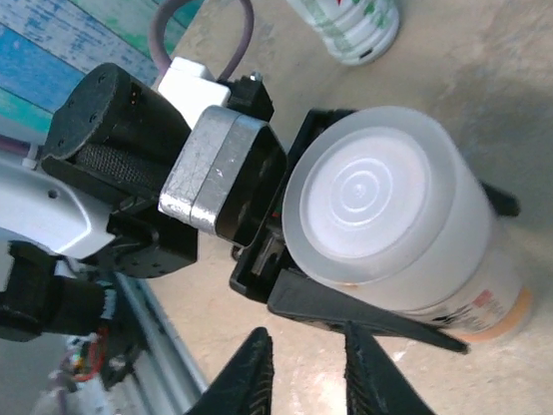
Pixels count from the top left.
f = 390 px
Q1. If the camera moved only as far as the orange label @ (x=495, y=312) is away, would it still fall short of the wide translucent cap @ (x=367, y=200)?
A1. No

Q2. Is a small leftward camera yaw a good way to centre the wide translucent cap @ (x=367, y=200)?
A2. No

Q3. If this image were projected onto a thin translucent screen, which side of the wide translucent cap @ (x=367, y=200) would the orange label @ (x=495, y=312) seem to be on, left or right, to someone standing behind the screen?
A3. Left

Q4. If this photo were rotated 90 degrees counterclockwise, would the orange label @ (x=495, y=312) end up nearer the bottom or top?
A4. Top

